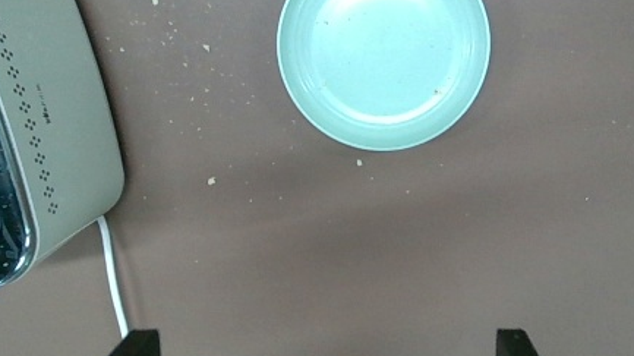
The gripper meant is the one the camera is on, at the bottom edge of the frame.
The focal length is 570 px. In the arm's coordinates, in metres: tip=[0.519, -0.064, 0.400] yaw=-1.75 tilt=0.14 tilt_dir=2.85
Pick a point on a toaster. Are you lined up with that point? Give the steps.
Toaster: pixel (8, 164)
Where the gripper would land: (361, 98)
Error right in the image: about -0.243 m
Error up in the image: about -0.011 m
Image right, in the arm's axes = (cos(yaw), sin(yaw)) = (cos(-1.75), sin(-1.75)) = (-0.178, -0.984)
Image up, in the arm's axes = (-sin(yaw), cos(yaw)) = (0.984, -0.178)
Move = error right * image right + error up * image up = -0.243 * (-0.178, -0.984) + (-0.011) * (0.984, -0.178) = (0.032, 0.241) m
New position = tip + move = (0.519, -0.064) + (0.032, 0.241) = (0.551, 0.177) m
Length of the move = sqrt(0.032^2 + 0.241^2) = 0.243 m
Lined up (within 0.02 m)? 0.243 >= 0.02, so no
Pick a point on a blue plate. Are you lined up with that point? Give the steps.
Blue plate: pixel (382, 32)
Where the gripper would land: (361, 98)
Error right in the image: about 0.021 m
Error up in the image: about 0.063 m
Image right, in the arm's axes = (cos(yaw), sin(yaw)) = (cos(-1.75), sin(-1.75)) = (-0.178, -0.984)
Image up, in the arm's axes = (-sin(yaw), cos(yaw)) = (0.984, -0.178)
Move = error right * image right + error up * image up = 0.021 * (-0.178, -0.984) + 0.063 * (0.984, -0.178) = (0.058, -0.032) m
New position = tip + move = (0.519, -0.064) + (0.058, -0.032) = (0.577, -0.096) m
Length of the move = sqrt(0.058^2 + (-0.032)^2) = 0.066 m
Lined up (within 0.02 m)? 0.066 >= 0.02, so no
